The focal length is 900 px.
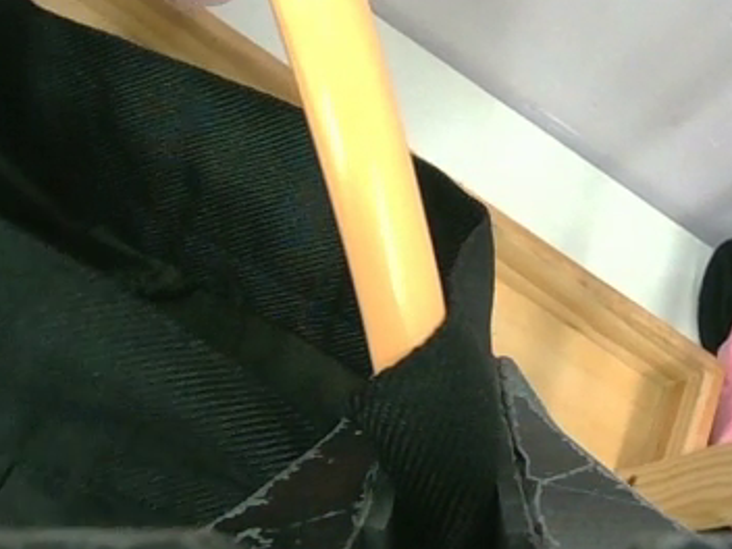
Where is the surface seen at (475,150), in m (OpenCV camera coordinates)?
(0.083, -0.092, 0.666)

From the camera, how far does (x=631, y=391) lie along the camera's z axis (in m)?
0.63

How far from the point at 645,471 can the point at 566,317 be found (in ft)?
0.39

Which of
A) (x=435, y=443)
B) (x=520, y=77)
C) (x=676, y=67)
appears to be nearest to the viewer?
(x=435, y=443)

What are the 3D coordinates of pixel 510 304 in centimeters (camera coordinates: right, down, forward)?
(10.1, 2.1, 61.7)

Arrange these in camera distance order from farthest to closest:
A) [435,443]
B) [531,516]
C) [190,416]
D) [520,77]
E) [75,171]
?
[520,77]
[75,171]
[190,416]
[435,443]
[531,516]

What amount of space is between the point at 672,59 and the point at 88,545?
0.63m

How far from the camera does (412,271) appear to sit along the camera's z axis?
4.43 inches

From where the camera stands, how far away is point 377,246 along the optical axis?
0.367 feet

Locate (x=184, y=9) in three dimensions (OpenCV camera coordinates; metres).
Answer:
(-0.113, -0.167, 0.579)

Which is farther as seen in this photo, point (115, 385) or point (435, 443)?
point (115, 385)

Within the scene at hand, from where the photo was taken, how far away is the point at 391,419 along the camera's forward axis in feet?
0.34

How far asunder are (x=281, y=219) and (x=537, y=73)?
0.54 metres

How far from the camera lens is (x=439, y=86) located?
67.8 cm

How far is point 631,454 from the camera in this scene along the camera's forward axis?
607 millimetres

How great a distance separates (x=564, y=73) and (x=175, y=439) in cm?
56.8

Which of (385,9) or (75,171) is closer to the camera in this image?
(75,171)

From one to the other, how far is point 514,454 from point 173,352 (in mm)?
62

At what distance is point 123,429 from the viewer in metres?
0.14

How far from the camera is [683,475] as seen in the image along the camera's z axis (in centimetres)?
52.0

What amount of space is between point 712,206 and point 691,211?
1.8cm

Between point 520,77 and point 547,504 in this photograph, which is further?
point 520,77

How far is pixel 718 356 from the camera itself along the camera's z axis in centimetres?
63.2
